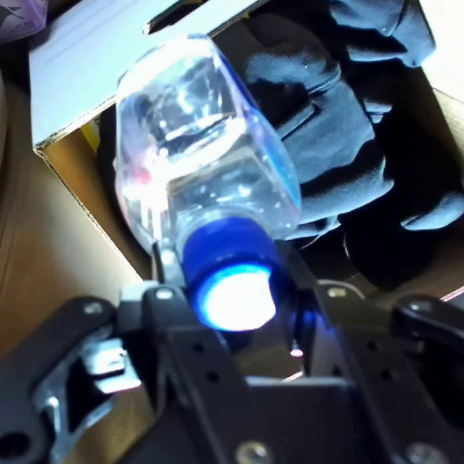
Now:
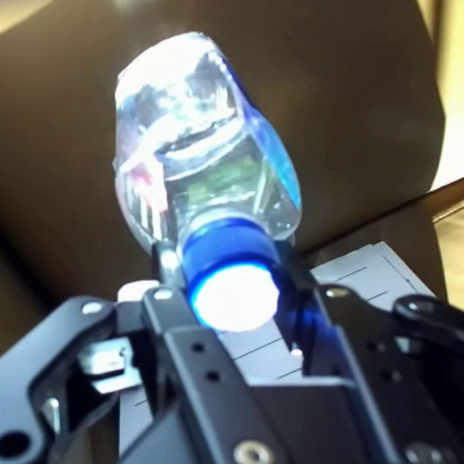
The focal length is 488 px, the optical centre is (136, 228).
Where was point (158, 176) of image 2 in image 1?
moved
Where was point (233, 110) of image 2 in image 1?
moved
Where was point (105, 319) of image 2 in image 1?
on the gripper
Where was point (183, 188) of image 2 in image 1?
moved
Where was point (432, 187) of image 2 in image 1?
out of view
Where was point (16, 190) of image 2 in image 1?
out of view
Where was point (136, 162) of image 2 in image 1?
moved
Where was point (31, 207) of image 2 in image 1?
out of view
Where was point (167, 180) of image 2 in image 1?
moved
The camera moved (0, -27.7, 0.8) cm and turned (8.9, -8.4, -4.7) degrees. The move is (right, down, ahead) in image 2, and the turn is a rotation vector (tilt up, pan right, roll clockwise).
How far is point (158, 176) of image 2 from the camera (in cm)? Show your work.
In image 1: it moved, so can't triangulate
Depth by eye ~ 17.8 cm
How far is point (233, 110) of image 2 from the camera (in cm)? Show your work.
In image 1: it moved, so can't triangulate
Depth by eye ~ 17.6 cm
